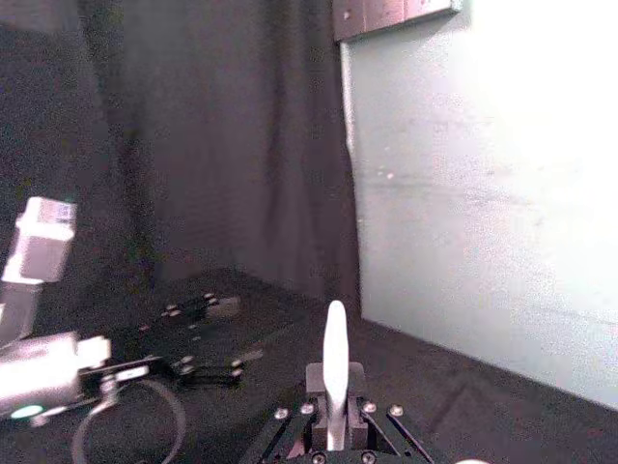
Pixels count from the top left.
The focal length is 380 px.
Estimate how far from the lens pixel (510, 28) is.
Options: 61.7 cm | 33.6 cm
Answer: 61.7 cm
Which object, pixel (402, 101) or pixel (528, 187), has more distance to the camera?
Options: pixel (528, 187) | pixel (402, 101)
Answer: pixel (402, 101)
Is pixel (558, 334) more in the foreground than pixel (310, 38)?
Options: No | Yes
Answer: Yes
